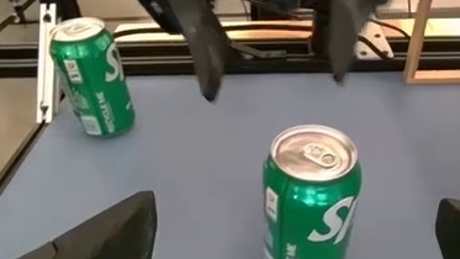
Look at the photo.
In the approach direction, what's the distance between the fingertips and the green can @ <312, 165>, in cm? A rough figure will do. Return JSON.
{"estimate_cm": 13}
Work out how far left or right the green can @ <312, 165> is from the claw. Answer in cm. A rough figure will do. Return JSON. Count right as positive.
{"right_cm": 2}
